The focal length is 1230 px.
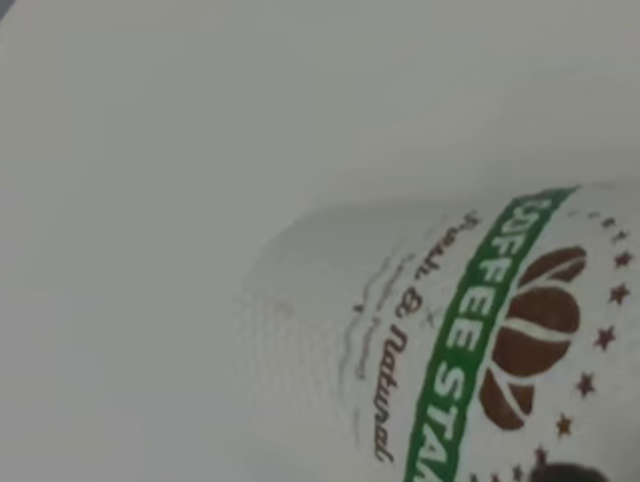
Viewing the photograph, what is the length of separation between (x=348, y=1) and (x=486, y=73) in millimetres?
48

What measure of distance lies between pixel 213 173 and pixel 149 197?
24 mm

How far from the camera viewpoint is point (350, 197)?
11.81 inches

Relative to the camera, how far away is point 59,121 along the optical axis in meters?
0.37

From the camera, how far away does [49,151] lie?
37.4 centimetres

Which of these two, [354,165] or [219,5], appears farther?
[219,5]

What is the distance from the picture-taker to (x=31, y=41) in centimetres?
38.9

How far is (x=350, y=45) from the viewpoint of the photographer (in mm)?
307

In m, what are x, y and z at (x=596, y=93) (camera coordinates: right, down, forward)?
(0.059, -0.032, 0.263)

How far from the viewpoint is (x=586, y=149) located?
0.859 ft

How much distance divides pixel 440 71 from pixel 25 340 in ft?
0.51

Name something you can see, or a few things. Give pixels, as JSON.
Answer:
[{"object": "cup", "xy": [558, 378]}]

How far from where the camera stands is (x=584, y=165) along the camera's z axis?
0.26 meters

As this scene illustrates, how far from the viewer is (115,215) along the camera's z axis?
1.154 ft

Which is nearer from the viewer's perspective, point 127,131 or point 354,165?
point 354,165

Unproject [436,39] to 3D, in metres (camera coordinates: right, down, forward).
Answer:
(0.028, -0.048, 0.291)

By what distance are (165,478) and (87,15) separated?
0.14m
